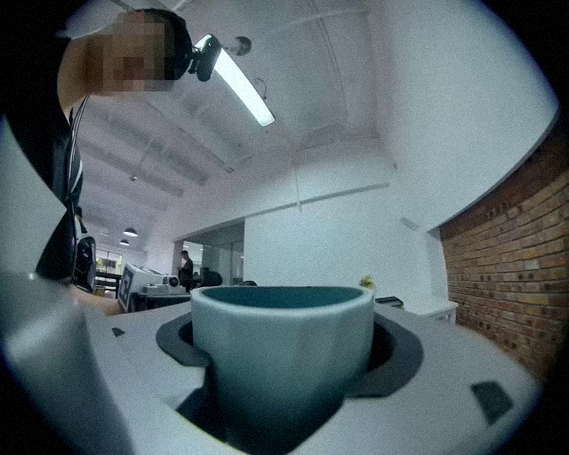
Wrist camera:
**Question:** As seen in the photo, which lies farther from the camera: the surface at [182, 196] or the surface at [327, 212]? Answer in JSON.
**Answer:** {"answer": "surface at [182, 196]"}

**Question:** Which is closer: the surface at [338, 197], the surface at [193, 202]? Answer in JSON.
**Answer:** {"answer": "surface at [338, 197]"}

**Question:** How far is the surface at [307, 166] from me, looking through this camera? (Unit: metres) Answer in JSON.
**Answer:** {"answer_m": 1.93}

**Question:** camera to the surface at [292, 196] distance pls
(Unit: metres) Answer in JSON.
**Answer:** {"answer_m": 1.91}

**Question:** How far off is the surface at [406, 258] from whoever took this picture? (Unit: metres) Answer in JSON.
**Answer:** {"answer_m": 1.15}

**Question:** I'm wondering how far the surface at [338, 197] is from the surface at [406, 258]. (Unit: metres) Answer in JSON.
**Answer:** {"answer_m": 1.08}

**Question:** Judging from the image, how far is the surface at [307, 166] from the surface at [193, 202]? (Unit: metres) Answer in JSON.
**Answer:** {"answer_m": 3.32}

